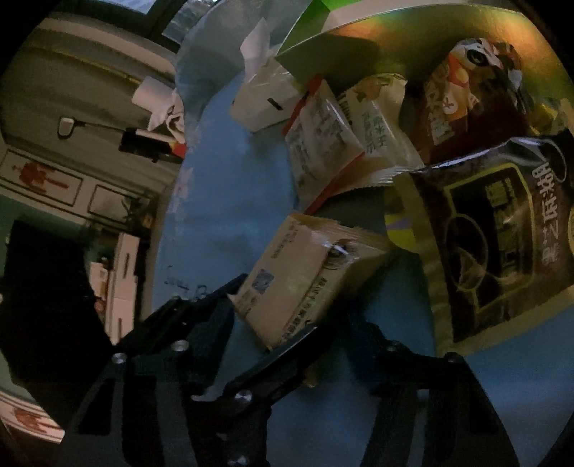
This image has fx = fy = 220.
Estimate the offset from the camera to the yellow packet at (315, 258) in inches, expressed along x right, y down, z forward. (0.6, 0.2, 4.3)
